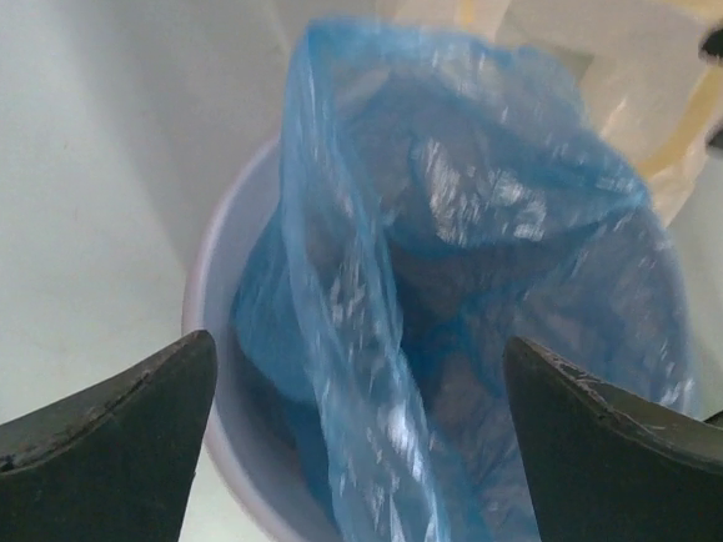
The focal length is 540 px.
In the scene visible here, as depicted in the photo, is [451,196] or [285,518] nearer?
[285,518]

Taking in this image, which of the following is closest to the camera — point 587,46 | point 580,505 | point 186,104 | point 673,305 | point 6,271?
point 580,505

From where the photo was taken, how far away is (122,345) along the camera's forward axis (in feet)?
1.499

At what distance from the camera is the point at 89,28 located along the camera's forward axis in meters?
0.513

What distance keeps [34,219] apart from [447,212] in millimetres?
366

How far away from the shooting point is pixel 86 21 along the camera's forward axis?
0.513m

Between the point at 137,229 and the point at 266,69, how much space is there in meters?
0.207

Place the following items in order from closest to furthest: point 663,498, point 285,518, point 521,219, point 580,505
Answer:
1. point 663,498
2. point 580,505
3. point 285,518
4. point 521,219

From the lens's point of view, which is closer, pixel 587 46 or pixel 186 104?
pixel 186 104

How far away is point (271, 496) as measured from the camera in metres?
0.212

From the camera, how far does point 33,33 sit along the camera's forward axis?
0.499m

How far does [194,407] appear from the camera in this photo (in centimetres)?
13.4

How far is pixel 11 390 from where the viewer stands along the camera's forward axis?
0.429 meters

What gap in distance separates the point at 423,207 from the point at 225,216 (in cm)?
12.7

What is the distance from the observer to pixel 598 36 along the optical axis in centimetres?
56.6

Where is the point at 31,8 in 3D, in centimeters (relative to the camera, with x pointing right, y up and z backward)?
(-30.9, 24.6, -50.4)

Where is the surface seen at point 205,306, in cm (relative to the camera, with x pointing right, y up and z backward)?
(-6.6, -1.5, -22.7)

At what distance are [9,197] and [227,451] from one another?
15.07 inches

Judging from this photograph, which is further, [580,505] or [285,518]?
[285,518]

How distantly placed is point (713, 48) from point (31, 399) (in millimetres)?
508

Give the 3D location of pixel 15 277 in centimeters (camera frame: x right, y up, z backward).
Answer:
(-29.2, -0.6, -44.9)

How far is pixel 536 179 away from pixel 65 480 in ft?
0.887

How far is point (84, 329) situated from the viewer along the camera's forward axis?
1.484ft
